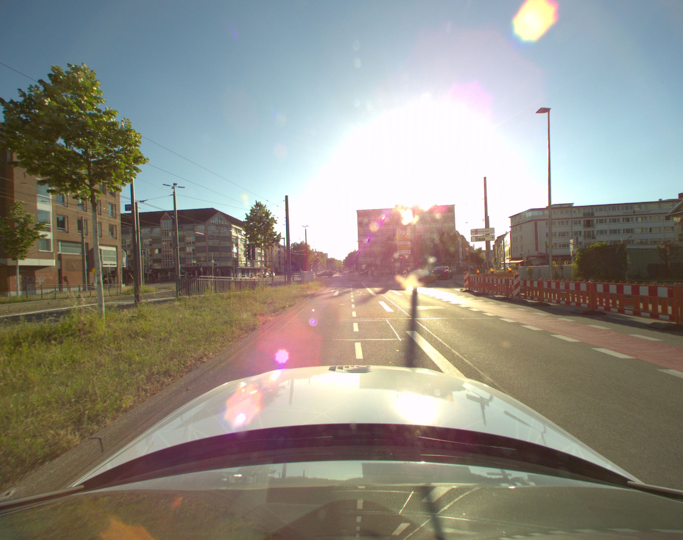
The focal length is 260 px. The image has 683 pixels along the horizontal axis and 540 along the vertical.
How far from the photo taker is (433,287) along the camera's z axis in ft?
71.9

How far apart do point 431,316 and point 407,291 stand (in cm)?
930

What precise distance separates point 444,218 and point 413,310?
7296 cm

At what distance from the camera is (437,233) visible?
76098 mm

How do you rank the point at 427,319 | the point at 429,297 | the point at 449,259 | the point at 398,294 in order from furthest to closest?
the point at 449,259
the point at 398,294
the point at 429,297
the point at 427,319

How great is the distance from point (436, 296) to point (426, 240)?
65.7 m

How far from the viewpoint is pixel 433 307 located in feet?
33.0

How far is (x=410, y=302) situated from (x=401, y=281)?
63.6 feet

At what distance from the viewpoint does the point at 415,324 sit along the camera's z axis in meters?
6.98

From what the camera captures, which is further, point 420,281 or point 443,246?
point 443,246

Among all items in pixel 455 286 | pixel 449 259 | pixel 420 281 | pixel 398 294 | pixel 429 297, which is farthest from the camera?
pixel 449 259

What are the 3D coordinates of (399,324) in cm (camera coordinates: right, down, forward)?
(147, 150, 699)

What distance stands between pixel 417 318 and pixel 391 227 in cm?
7163

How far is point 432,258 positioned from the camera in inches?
3002

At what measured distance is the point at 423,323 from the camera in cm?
714

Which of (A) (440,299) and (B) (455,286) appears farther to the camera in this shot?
(B) (455,286)

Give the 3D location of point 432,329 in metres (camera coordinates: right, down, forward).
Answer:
(2.15, 1.51, 6.42)

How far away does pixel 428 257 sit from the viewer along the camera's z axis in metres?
76.5

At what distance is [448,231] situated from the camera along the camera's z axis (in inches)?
2728

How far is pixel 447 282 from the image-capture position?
2637 cm

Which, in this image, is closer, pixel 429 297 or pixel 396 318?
pixel 396 318

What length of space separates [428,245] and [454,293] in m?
57.0

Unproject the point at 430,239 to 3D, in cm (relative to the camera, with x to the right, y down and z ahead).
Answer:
(2503, -848, 7635)
